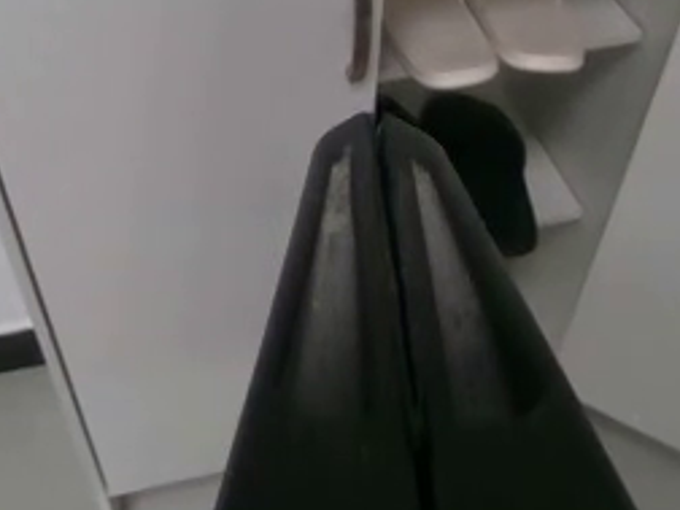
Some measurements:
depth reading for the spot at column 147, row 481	95 cm
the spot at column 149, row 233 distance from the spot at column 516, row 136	45 cm
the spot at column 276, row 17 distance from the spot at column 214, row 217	18 cm
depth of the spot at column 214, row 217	66 cm
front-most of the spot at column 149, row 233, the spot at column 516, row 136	the spot at column 149, row 233
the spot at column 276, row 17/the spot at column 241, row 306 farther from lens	the spot at column 241, row 306
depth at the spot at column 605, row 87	82 cm
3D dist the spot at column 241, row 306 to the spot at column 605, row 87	39 cm
